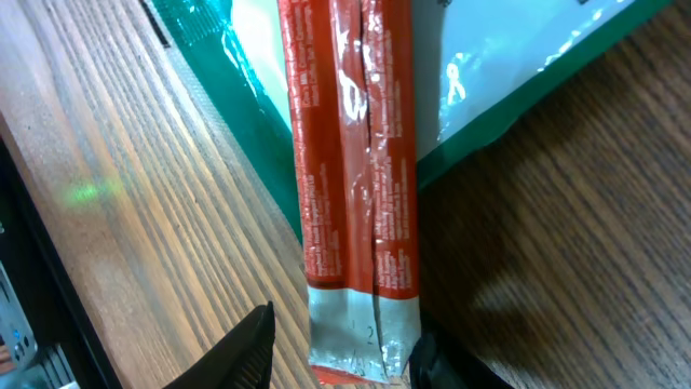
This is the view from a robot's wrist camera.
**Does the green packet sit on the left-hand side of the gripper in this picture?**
no

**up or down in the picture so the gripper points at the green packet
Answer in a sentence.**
It has to go up to point at the green packet.

